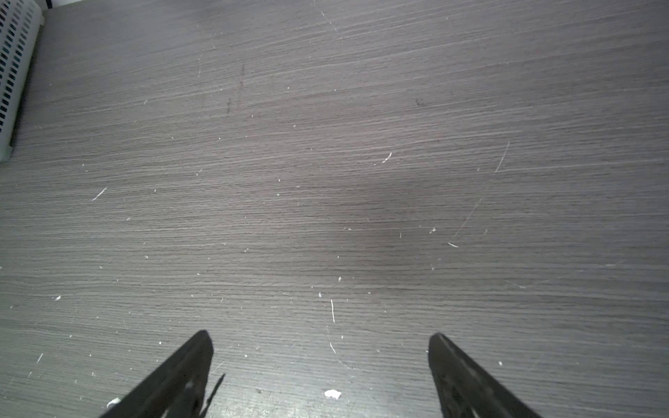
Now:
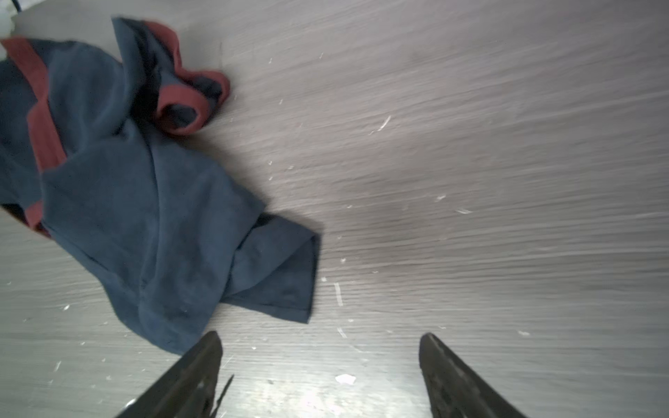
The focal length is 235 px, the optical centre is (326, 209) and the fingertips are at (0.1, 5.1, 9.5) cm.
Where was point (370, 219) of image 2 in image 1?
[368, 243]
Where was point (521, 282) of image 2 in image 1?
[499, 315]
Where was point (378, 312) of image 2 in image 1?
[368, 331]
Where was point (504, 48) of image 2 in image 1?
[498, 105]
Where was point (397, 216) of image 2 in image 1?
[392, 242]
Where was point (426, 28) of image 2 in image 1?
[431, 78]
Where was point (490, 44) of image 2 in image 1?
[486, 99]
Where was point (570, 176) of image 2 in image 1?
[547, 224]
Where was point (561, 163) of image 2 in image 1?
[540, 212]
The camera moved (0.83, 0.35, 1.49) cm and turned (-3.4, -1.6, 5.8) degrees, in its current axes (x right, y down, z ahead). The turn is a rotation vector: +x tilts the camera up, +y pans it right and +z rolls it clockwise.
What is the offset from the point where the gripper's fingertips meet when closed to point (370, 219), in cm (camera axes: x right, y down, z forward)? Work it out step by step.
Same point in image 1: (368, 243)
Lens distortion: small
Corrected for the turn = (368, 243) rotated by (3.4, 1.6, -5.8) degrees = (377, 224)
Disparity in x = 377 - 370 = 7 px, too small to triangulate
Depth ≈ 18.4 cm
Right of the camera = (x - centre x) × depth / focal length = (370 - 326) × 18.4 / 235 = 3.4 cm
Down from the camera = (y - centre y) × depth / focal length = (219 - 209) × 18.4 / 235 = 0.8 cm
From the fingertips = (right, down, depth) - fingertips = (3.4, 0.8, 18.4) - (0.1, 5.1, 9.5) = (3.3, -4.3, 8.9) cm
Between the fingers? no
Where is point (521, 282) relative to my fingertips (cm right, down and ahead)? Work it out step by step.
Same point in image 1: (499, 315)
Lens distortion: small
Corrected for the turn = (499, 315) rotated by (3.4, 1.6, -5.8) degrees = (514, 283)
Disparity in x = 514 - 521 = -7 px, too small to triangulate
Depth ≈ 15.0 cm
Right of the camera ≈ 12.5 cm
Down from the camera ≈ 4.4 cm
From the fingertips = (right, down, depth) - fingertips = (12.5, 4.4, 15.0) - (0.1, 5.1, 9.5) = (12.4, -0.7, 5.5) cm
Between the fingers? no
